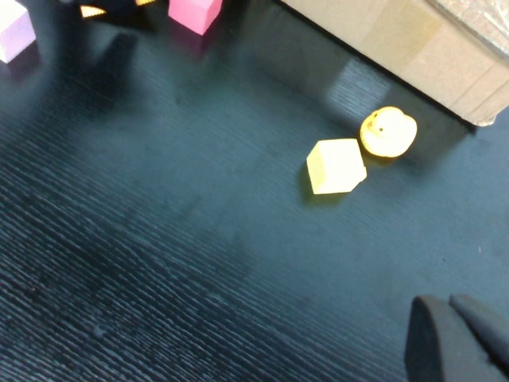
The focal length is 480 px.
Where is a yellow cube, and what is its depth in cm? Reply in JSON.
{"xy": [336, 169], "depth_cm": 40.5}
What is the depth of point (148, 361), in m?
0.352
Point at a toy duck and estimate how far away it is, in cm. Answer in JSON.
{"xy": [387, 131], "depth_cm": 43.6}
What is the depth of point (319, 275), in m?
0.405
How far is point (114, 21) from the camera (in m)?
0.452
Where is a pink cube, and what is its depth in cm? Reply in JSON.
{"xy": [195, 15], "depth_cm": 45.6}
